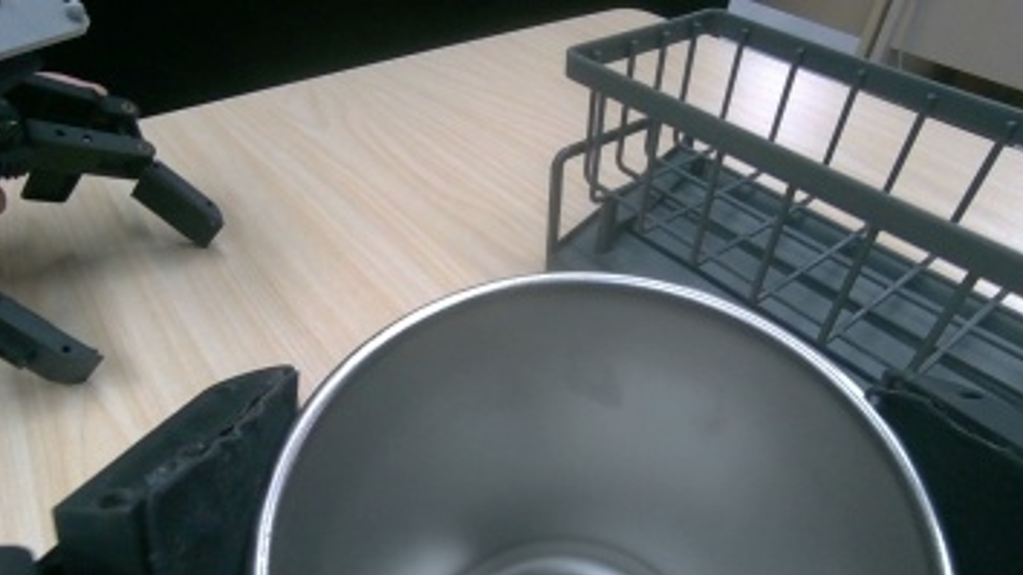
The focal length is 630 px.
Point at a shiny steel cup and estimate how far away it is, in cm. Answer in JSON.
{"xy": [596, 504], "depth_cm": 9.9}
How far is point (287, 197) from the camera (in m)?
0.347
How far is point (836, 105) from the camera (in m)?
0.456
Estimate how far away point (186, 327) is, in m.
0.272
